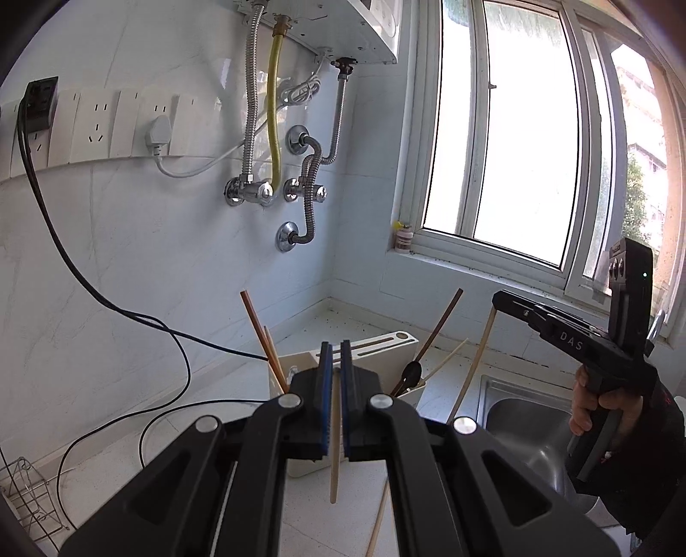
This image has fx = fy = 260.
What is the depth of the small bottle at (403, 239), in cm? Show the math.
Actual size ~ 7.8 cm
Endpoints: (402, 253), (405, 224)
Size in the image = sqrt((405 - 402)**2 + (253 - 224)**2) = 29 px
Depth = focal length * actual size / size in the image = 260 * 7.8 / 29 = 69.9 cm
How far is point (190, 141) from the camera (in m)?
0.28
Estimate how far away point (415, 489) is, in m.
0.04
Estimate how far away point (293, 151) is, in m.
0.47
